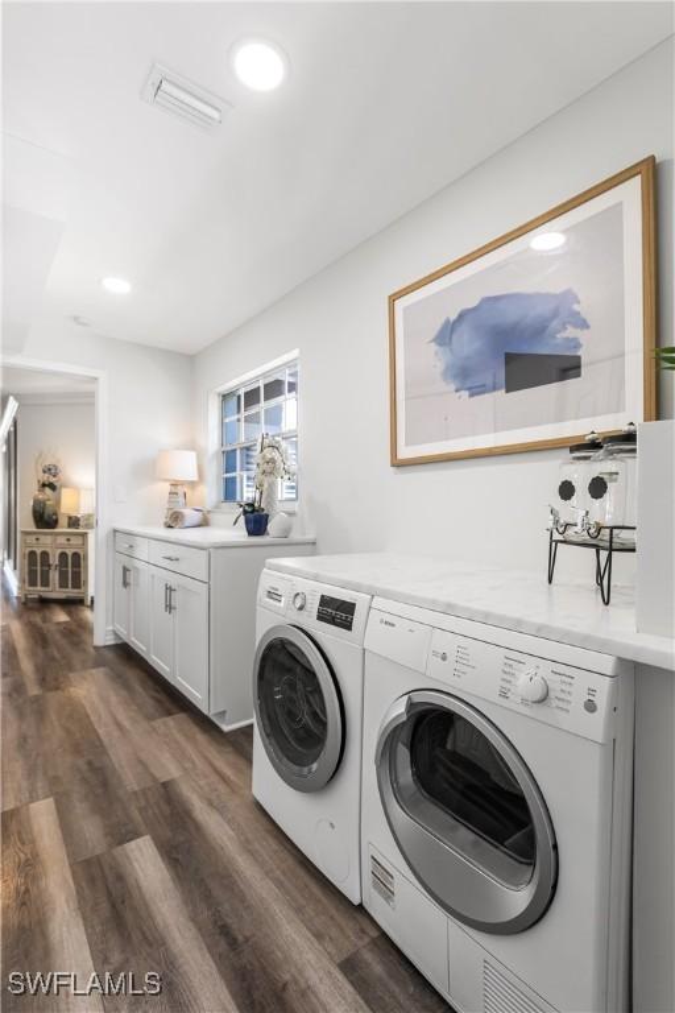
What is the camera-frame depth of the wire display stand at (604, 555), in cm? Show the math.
Edges: (550, 507), (607, 605)
Real span across the view ~ 30.4 cm
Apparent span = sqrt((607 - 550)**2 + (605 - 507)**2) = 113 px
Focal length ~ 470 px
Depth = focal length * real span / apparent span = 470 * 30.4 / 113 = 126.4 cm
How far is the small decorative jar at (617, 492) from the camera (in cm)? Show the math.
Edges: (615, 433), (615, 540)
Real span across the view ~ 27.8 cm
Apparent span = 540 - 433 = 107 px
Depth = focal length * real span / apparent span = 470 * 27.8 / 107 = 122.1 cm
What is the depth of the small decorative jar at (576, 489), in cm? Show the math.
Edges: (592, 435), (580, 532)
Real span across the view ~ 27.4 cm
Apparent span = sqrt((592 - 580)**2 + (532 - 435)**2) = 98 px
Depth = focal length * real span / apparent span = 470 * 27.4 / 98 = 131.4 cm
